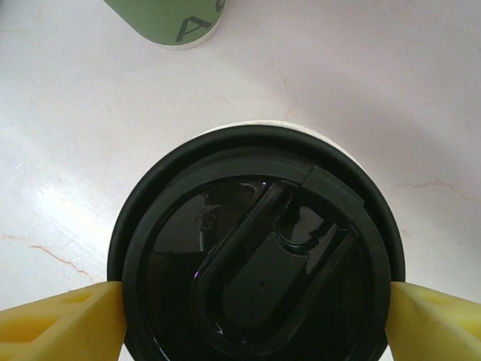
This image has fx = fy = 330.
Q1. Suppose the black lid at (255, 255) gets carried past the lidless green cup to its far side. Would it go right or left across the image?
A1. Left

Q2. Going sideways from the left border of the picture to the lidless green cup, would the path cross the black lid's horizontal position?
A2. No

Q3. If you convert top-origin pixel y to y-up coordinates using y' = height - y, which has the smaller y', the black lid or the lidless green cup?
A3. The black lid

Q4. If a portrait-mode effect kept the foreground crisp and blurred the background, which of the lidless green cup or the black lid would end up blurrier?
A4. The lidless green cup

